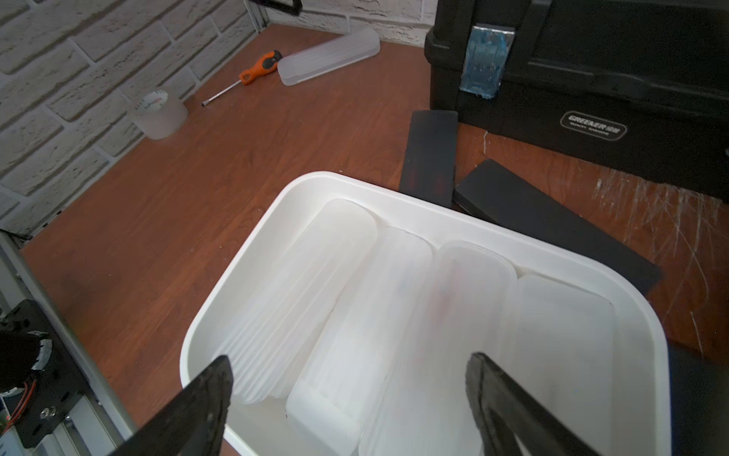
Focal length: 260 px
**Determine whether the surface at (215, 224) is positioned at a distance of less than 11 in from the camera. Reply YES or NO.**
NO

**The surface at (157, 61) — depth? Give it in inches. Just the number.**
23.7

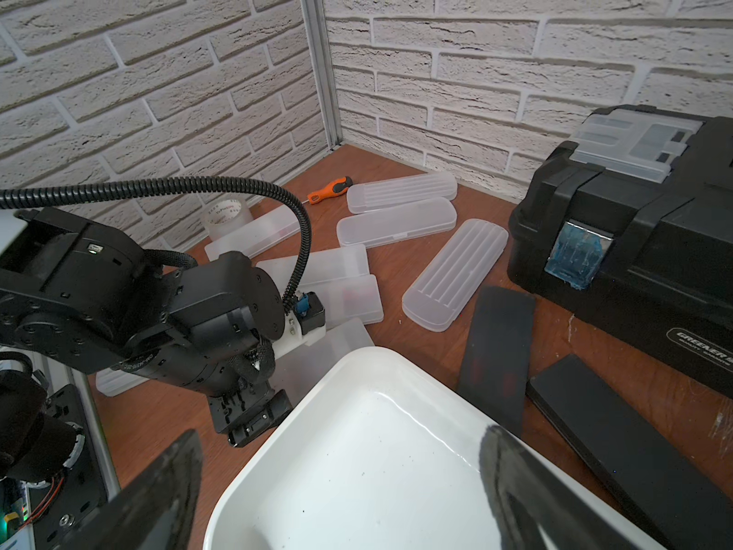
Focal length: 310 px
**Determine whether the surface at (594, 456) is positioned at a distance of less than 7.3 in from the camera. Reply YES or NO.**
NO

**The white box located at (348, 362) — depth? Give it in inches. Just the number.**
13.9

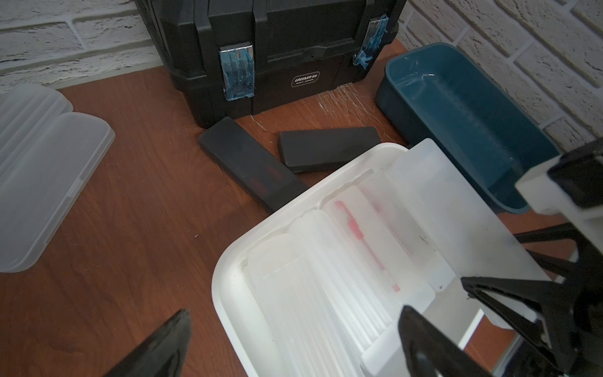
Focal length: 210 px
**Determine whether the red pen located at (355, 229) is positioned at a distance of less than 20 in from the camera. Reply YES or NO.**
YES

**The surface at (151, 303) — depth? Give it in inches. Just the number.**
10.6

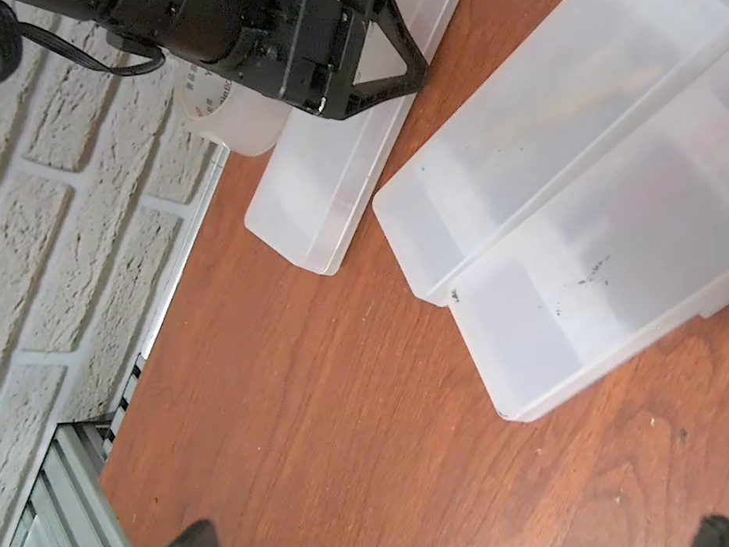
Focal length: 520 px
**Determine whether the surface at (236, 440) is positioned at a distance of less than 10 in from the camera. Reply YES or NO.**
NO

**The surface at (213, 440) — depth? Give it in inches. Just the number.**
16.0

